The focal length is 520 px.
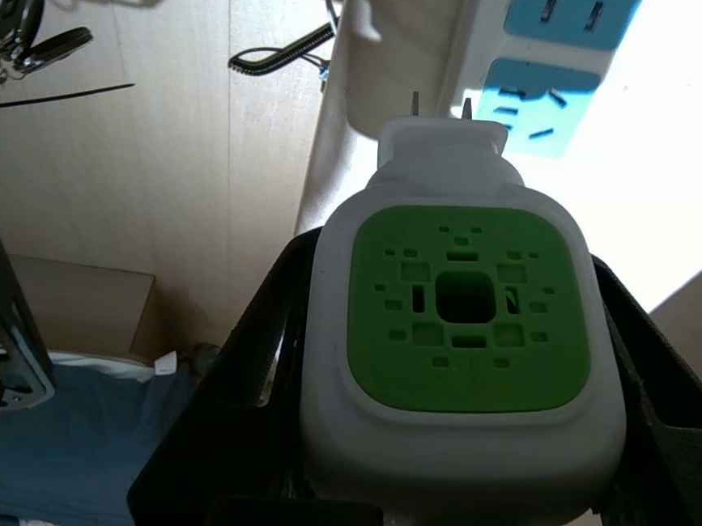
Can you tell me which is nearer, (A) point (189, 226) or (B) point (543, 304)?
(B) point (543, 304)

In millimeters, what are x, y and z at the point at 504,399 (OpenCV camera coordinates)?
(22, 20, 73)

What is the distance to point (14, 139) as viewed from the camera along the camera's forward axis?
1274 mm

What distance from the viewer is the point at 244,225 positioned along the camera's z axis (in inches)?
56.04

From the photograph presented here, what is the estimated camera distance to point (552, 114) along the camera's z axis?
0.201 meters

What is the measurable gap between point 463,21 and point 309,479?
15.8 centimetres

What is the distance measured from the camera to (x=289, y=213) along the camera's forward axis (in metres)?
1.365

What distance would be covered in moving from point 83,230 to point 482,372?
1.603 m

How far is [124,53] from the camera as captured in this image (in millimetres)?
1078

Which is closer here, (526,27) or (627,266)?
(526,27)

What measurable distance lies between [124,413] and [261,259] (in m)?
0.523

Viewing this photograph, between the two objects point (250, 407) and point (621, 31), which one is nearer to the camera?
point (250, 407)

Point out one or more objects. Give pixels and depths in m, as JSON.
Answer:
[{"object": "power strip", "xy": [525, 55], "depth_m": 0.183}]

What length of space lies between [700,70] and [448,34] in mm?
93

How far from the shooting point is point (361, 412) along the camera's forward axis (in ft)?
0.240

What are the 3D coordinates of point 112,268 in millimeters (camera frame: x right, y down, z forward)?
(-696, 17, 1606)

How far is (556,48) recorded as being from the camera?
180 millimetres

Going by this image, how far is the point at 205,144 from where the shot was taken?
122.8 centimetres
